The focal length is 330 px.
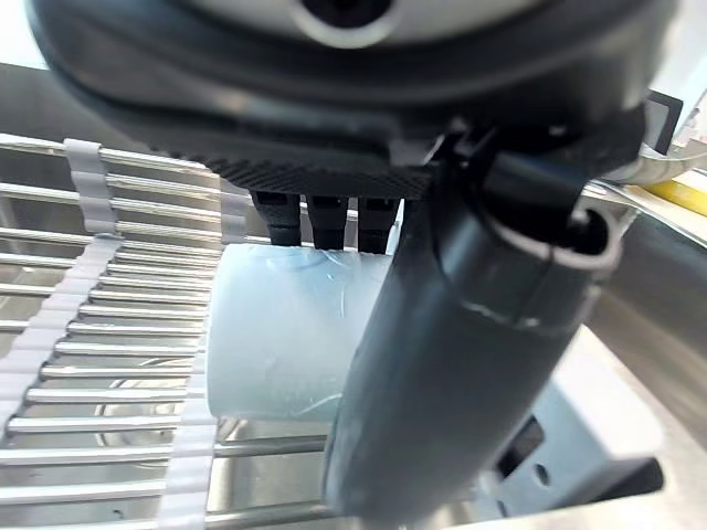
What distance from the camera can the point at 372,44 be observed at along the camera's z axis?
43 mm

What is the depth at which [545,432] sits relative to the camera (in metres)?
0.10

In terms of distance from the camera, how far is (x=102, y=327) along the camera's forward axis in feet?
0.53

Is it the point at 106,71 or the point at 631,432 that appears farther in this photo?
the point at 631,432

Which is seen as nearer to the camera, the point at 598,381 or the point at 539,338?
the point at 539,338

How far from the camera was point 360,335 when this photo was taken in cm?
9.7

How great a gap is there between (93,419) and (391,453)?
132mm

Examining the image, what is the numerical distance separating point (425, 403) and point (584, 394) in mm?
65

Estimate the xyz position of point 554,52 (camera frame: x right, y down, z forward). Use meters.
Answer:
(0.025, -0.030, 0.044)

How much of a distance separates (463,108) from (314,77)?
0.074 feet

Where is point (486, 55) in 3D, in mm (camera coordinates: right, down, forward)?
(16, -29, 45)

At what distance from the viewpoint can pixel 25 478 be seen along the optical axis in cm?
11.4

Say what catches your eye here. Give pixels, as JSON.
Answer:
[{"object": "cup", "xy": [283, 330]}]

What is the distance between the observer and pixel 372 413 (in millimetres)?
68

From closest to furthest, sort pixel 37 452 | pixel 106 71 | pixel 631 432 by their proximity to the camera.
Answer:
pixel 106 71 < pixel 631 432 < pixel 37 452

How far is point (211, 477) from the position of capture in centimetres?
11.9

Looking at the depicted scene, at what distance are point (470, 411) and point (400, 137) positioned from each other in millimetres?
50

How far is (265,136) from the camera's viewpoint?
58 millimetres
